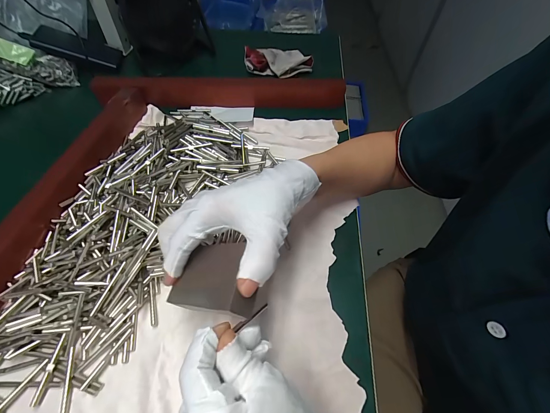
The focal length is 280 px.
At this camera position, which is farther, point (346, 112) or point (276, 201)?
point (346, 112)

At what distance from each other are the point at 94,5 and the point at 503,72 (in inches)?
24.10

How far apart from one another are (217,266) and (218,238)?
2.3cm

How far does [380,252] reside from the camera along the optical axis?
115.8 cm

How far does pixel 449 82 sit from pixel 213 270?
1.889 metres

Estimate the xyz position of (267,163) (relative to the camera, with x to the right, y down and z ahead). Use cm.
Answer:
(-1.0, -5.9, 37.9)

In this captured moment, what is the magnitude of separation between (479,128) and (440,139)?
3.6cm

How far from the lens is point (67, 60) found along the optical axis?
0.476 meters

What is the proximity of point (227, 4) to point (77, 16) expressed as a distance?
45.20 inches

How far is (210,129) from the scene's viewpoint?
399 millimetres

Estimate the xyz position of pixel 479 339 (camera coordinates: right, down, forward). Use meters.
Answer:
(0.139, 0.090, 0.188)

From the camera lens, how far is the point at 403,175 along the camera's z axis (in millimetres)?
348

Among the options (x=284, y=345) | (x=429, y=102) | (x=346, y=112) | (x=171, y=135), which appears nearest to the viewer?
(x=284, y=345)

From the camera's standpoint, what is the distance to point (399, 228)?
114.7 cm

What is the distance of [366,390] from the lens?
23.1 cm

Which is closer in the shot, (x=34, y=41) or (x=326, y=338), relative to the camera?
(x=326, y=338)

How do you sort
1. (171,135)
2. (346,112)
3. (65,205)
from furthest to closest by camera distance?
(346,112) → (171,135) → (65,205)

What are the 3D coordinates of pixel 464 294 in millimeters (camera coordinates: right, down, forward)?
(138, 64, 201)

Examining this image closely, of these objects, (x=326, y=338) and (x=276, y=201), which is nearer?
(x=276, y=201)

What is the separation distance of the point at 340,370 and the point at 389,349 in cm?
11.6

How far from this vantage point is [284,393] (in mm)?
160

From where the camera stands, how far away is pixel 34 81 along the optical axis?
0.458 m

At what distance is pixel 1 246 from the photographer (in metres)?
0.290
